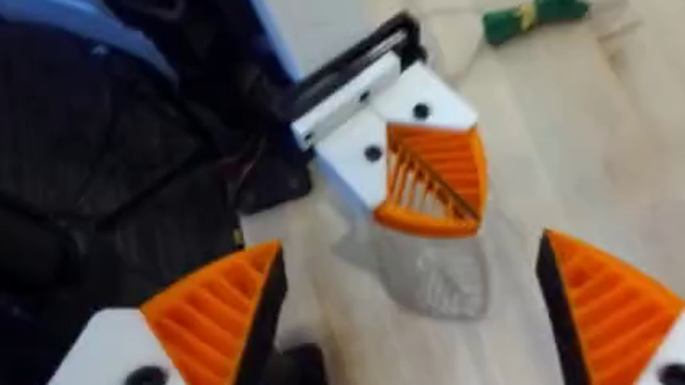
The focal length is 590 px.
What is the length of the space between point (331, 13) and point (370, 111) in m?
0.056

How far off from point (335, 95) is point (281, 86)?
31mm

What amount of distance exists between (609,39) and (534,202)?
17.9 cm

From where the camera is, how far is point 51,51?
225.7cm

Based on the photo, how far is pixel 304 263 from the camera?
0.509m

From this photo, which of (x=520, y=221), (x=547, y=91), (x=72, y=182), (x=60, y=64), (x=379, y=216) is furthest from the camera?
(x=60, y=64)

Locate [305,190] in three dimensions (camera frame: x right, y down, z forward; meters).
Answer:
(-0.032, -0.001, 0.534)

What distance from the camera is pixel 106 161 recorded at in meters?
1.999

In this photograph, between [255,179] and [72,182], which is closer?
[255,179]

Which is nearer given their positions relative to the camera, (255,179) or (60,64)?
(255,179)

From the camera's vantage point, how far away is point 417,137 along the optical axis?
338 millimetres

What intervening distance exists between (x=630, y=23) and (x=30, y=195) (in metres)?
1.948

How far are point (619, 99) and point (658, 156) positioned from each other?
63 millimetres

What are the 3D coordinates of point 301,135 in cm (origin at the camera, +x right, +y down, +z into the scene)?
(-2.2, -3.1, 33.0)

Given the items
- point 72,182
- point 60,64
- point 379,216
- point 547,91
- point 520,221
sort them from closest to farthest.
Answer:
point 379,216 → point 520,221 → point 547,91 → point 72,182 → point 60,64

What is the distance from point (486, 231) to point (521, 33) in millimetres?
203

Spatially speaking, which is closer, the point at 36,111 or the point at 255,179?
the point at 255,179

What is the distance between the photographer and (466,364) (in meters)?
0.448

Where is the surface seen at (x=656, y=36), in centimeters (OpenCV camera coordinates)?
(28.8, -14.3, 53.0)

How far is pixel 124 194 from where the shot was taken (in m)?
1.932

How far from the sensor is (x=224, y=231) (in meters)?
1.809

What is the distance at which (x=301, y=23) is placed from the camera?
31.9 centimetres

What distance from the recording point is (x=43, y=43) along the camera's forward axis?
2282 millimetres
